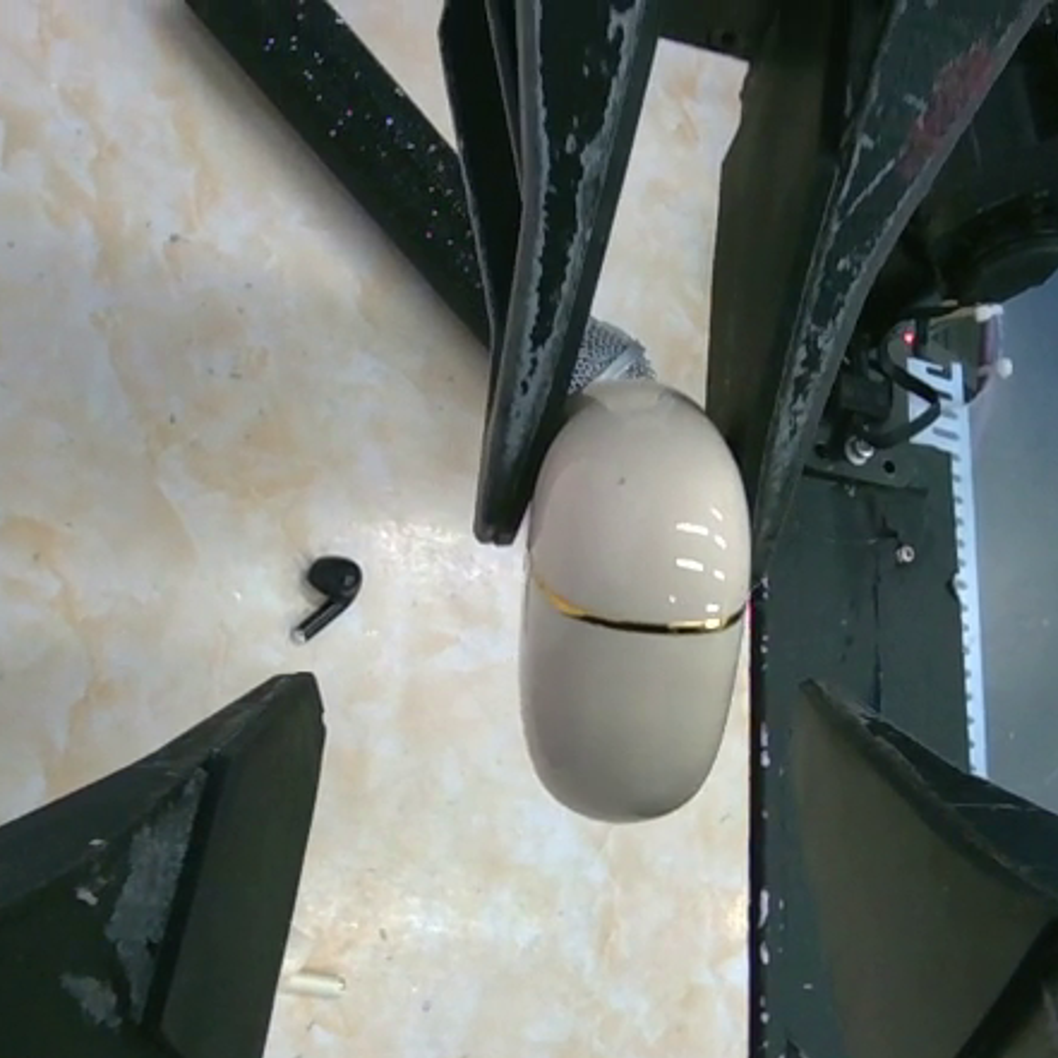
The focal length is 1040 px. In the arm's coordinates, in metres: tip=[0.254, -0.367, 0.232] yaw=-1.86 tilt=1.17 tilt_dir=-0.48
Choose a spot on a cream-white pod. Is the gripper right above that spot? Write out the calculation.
Cream-white pod: pixel (636, 600)
Going straight down, the gripper lands at: (547, 710)
Error right in the image ~ -0.014 m (as if seen from straight overhead; perspective puts the point's pixel right of the landing spot)
Error up in the image ~ 0.003 m
Image right, in the arm's axes = (cos(yaw), sin(yaw)) = (cos(-1.86), sin(-1.86)) = (-0.285, -0.958)
Image up, in the arm's axes = (-sin(yaw), cos(yaw)) = (0.958, -0.285)
Move = error right * image right + error up * image up = -0.014 * (-0.285, -0.958) + 0.003 * (0.958, -0.285) = (0.007, 0.013) m
Target = tip + move = (0.254, -0.367) + (0.007, 0.013) = (0.261, -0.354) m
Length of the move = sqrt(0.007**2 + 0.013**2) = 0.015 m
Lined up (within 0.02 m)? 0.015 < 0.02, so yes
